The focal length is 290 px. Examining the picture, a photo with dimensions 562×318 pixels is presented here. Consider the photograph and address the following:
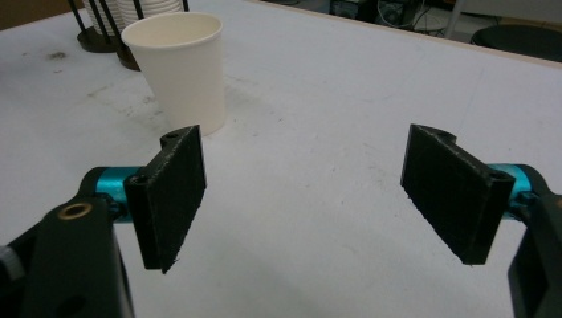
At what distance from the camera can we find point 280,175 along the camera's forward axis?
0.230 meters

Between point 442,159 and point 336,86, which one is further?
point 336,86

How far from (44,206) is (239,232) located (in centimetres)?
15.0

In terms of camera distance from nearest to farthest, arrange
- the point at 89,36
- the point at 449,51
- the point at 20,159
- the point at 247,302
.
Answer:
the point at 247,302, the point at 20,159, the point at 449,51, the point at 89,36

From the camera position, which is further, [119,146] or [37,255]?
[119,146]

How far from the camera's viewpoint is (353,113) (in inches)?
11.35

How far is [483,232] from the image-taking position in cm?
7.7

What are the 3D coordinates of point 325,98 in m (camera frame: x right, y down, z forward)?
(0.048, -0.064, 0.309)

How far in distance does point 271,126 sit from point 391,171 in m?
0.115

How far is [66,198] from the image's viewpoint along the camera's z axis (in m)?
0.218

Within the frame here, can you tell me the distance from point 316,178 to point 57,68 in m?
0.378

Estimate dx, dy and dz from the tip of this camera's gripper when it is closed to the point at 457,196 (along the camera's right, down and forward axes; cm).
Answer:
(4.4, 0.5, -2.8)

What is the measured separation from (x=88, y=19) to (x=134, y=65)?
252 mm

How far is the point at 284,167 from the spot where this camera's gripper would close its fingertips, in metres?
0.125

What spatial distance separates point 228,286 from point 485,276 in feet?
0.499

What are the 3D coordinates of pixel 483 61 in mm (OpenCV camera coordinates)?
(258, -124, 365)

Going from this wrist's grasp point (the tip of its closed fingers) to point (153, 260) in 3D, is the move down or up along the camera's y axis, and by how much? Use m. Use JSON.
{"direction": "down", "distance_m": 0.021}

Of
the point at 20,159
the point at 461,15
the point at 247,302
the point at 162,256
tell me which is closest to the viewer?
the point at 162,256

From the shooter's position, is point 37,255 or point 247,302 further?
point 247,302

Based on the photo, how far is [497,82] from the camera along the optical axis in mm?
326

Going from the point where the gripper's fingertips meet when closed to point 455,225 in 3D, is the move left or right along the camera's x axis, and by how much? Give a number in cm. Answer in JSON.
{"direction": "right", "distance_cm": 4.4}

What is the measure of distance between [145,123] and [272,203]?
161 mm

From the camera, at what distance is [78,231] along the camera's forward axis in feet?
0.196

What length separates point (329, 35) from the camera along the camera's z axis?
43.4 cm

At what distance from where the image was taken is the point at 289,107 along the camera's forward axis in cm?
29.8

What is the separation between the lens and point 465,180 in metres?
0.081

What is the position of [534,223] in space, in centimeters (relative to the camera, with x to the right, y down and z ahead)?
(6.1, 1.6, 6.9)
